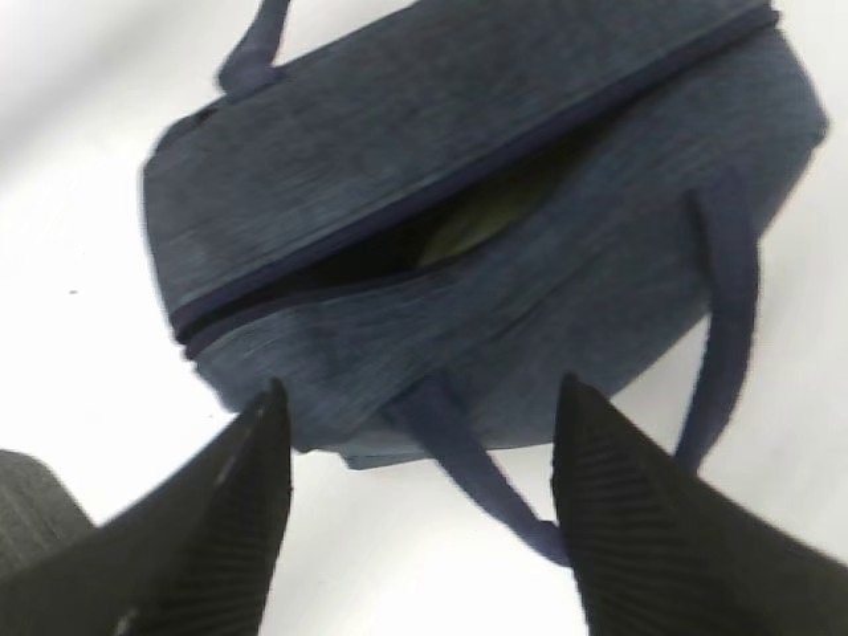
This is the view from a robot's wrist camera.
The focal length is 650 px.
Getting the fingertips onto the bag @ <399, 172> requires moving four millimetres left, twenty-six millimetres up and ninety-three millimetres forward.
